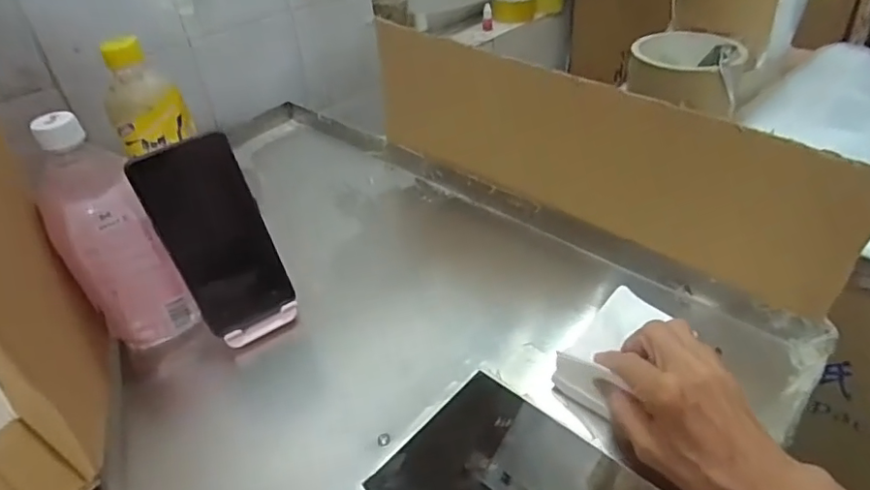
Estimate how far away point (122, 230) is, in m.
0.42
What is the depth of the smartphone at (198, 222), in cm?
45.0
